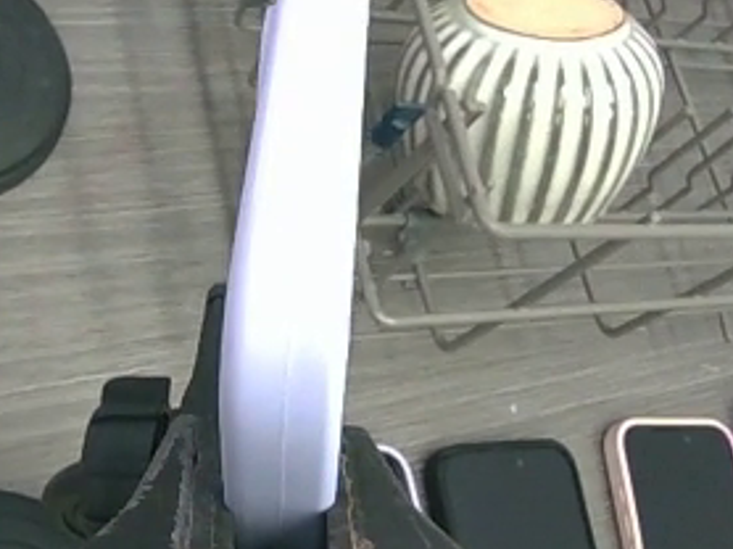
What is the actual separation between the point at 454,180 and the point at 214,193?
172 millimetres

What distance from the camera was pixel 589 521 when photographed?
1.496 ft

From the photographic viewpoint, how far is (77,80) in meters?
0.43

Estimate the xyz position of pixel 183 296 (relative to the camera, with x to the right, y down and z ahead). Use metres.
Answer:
(-0.075, 0.009, 0.417)

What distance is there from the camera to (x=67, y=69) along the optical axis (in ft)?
1.37

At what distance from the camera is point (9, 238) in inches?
15.42

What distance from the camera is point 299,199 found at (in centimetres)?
11.6

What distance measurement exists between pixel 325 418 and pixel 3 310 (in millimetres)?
295

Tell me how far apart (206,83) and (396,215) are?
0.361ft

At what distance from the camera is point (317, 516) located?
0.390 ft

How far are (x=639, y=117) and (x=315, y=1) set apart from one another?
0.894 feet

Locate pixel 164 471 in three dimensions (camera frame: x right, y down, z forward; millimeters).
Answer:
(-24, 23, 119)

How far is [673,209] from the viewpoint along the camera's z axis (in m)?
0.57

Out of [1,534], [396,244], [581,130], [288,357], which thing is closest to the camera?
[288,357]

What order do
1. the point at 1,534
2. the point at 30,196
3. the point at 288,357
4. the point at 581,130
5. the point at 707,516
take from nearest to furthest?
the point at 288,357
the point at 1,534
the point at 581,130
the point at 30,196
the point at 707,516

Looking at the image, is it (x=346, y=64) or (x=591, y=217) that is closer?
(x=346, y=64)

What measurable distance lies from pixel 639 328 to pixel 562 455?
0.10m

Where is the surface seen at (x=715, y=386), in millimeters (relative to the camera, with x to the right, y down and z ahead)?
(178, 58, 538)

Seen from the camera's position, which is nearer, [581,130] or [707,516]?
[581,130]

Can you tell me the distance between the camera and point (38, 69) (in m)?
0.41

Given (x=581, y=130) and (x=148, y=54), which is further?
(x=148, y=54)

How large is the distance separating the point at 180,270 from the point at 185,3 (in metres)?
0.13

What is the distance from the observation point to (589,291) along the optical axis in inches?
19.86
